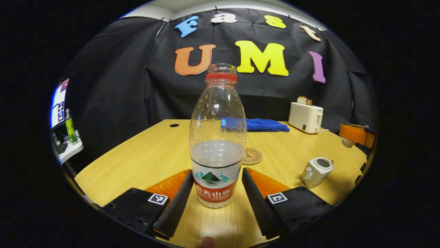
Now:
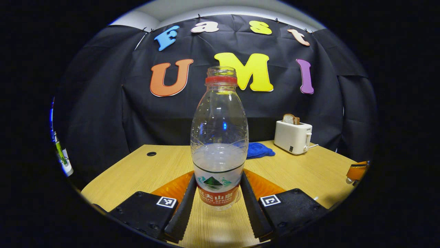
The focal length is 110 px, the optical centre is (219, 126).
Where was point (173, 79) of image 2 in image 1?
[197, 60]
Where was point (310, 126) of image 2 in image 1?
[321, 108]
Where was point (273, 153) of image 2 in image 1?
[287, 129]
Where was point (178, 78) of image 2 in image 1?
[202, 59]
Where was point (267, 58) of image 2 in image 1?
[283, 47]
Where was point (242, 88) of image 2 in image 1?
[261, 71]
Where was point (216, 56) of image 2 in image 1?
[236, 43]
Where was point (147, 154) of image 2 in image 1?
[169, 126]
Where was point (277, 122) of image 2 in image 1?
[292, 103]
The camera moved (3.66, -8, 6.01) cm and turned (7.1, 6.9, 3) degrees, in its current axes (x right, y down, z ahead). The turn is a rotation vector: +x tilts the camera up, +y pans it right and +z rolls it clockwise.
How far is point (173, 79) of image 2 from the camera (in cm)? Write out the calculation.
Same point in image 1: (197, 60)
Lens distortion: too large to triangulate
Depth by eye: about 55.9 cm
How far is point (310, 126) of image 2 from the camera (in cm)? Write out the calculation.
Same point in image 1: (321, 108)
Lens distortion: too large to triangulate
Depth by eye: about 37.7 cm
